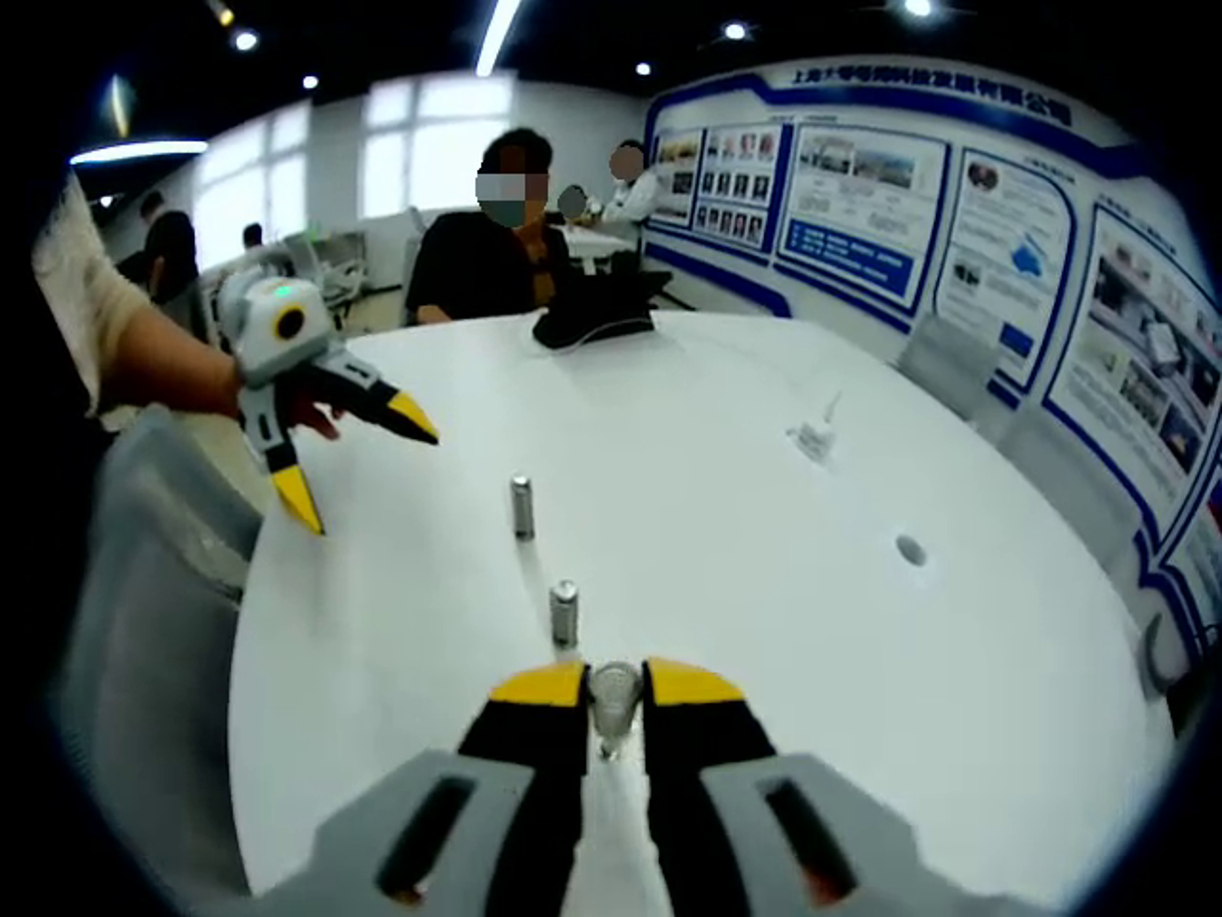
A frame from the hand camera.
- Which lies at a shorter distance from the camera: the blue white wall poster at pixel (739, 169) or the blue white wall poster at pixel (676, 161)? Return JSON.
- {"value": "blue white wall poster at pixel (739, 169)"}
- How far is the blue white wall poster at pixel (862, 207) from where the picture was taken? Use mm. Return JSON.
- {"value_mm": 1599}
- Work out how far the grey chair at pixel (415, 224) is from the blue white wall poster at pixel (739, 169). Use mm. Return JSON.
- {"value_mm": 2547}
